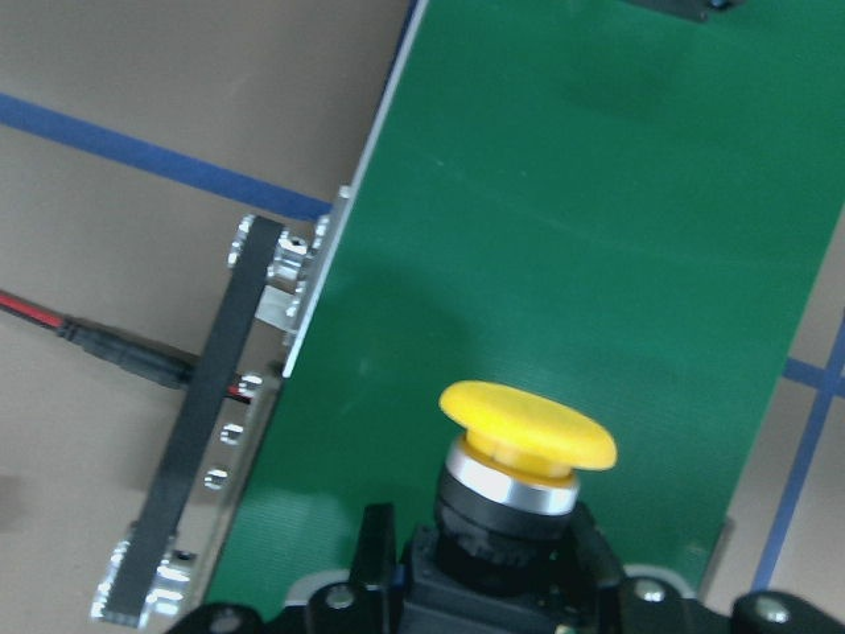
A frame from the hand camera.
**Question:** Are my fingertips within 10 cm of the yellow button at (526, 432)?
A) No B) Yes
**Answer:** B) Yes

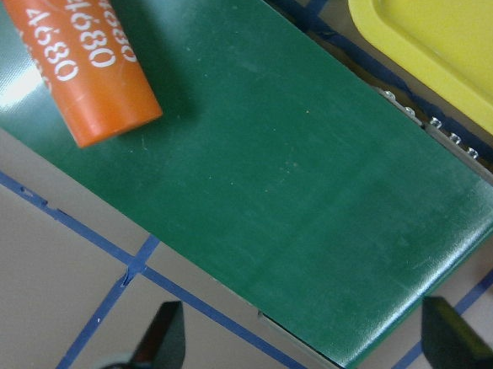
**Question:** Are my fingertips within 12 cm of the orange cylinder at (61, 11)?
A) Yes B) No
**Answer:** B) No

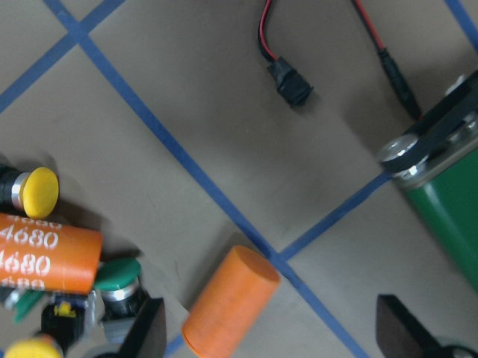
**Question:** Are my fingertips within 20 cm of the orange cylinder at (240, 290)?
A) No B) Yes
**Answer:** B) Yes

